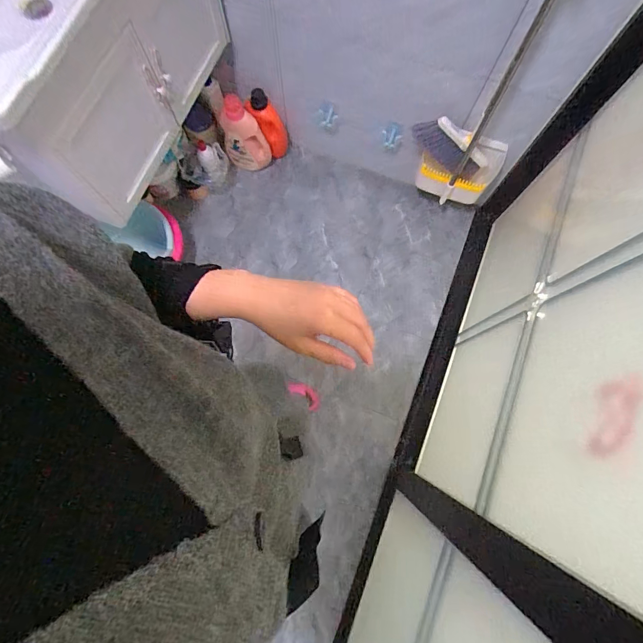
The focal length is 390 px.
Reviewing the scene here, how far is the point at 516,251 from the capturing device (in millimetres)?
1263

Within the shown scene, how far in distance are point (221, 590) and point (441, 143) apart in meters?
1.193

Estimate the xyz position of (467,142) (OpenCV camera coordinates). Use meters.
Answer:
(0.403, -0.497, 1.063)

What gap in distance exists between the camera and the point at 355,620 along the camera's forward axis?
1.215m

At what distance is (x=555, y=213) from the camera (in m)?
1.131

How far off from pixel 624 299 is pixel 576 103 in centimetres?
63.2

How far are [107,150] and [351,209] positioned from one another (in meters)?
0.809

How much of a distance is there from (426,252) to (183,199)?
0.906 m

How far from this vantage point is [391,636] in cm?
116.0

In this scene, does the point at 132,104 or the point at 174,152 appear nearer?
the point at 132,104

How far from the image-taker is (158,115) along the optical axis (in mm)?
942

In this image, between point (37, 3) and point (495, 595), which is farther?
point (37, 3)

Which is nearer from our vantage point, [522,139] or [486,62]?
[486,62]

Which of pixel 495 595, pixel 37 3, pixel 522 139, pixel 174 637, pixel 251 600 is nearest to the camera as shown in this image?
pixel 174 637

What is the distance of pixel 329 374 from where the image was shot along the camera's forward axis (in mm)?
1370

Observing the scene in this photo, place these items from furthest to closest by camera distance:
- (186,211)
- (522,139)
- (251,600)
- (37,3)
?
(186,211)
(522,139)
(37,3)
(251,600)

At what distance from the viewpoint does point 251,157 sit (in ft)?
4.496

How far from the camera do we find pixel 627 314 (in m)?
0.542

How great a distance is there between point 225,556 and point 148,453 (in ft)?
0.257

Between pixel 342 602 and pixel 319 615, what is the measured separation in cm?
8.7

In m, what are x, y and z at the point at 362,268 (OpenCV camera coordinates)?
(0.152, -0.198, 1.428)

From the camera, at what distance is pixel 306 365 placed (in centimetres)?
134.5

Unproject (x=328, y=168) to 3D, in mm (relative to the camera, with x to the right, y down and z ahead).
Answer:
(25, -574, 1441)
